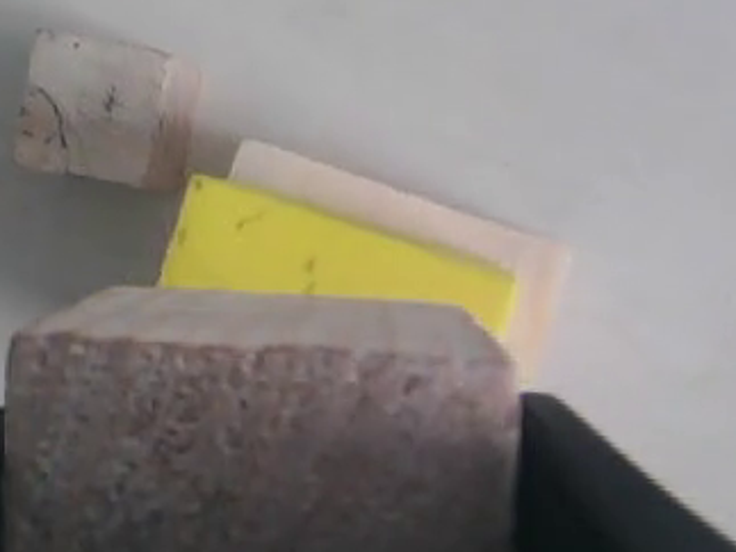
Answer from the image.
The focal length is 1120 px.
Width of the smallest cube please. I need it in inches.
~2.0 inches
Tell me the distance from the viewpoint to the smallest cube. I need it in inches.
~12.4 inches
